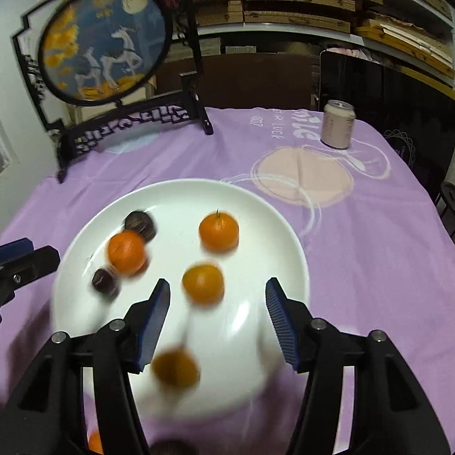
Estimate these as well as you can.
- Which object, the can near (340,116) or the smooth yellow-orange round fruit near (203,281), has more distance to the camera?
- The can is further.
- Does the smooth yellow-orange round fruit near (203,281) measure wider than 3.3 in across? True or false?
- false
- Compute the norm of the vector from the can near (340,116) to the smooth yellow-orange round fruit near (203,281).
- 36.7 cm or so.
